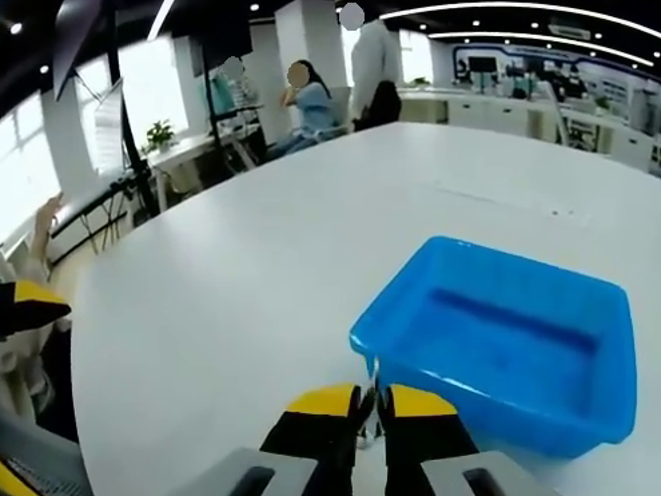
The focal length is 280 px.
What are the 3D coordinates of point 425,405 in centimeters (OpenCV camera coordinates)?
(2.9, 5.2, 7.8)

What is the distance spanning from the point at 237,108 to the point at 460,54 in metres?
5.391

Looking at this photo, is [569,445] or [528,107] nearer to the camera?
[569,445]

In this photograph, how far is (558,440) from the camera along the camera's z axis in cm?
8.3

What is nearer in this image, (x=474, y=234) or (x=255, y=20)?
(x=474, y=234)

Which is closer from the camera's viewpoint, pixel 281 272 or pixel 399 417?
pixel 399 417

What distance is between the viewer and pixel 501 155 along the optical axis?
544 millimetres

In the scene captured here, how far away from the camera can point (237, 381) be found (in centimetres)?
19.2

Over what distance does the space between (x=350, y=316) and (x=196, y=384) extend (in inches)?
5.67

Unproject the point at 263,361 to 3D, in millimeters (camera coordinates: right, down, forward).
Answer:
(-55, 88, 205)

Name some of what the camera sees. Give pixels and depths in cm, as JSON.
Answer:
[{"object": "container", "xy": [500, 334], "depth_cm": 17.9}]

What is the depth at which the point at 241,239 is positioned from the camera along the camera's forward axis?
1.262 ft

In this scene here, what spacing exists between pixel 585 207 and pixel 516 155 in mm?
287

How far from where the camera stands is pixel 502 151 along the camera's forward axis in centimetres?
57.6

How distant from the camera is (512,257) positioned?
175mm

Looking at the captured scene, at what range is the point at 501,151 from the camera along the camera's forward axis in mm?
571

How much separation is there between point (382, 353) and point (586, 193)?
503 mm

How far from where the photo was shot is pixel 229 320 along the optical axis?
0.826 ft
